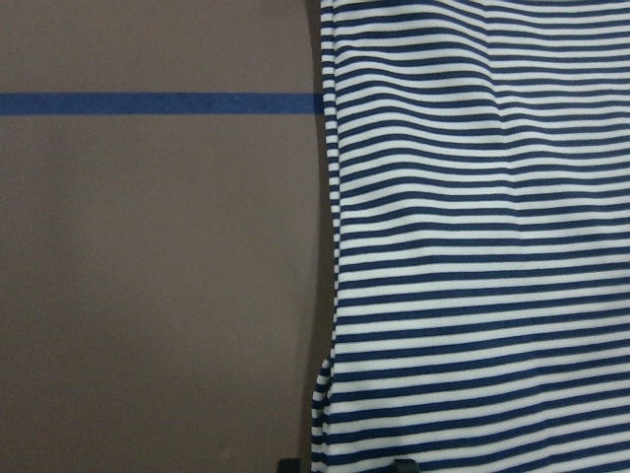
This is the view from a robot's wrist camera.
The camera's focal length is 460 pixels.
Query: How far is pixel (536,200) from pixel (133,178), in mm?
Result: 170 mm
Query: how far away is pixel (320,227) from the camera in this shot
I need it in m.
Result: 0.187 m
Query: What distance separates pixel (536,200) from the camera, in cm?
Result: 19.8 cm
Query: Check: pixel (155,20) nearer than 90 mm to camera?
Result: no
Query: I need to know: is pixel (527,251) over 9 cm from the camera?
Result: yes
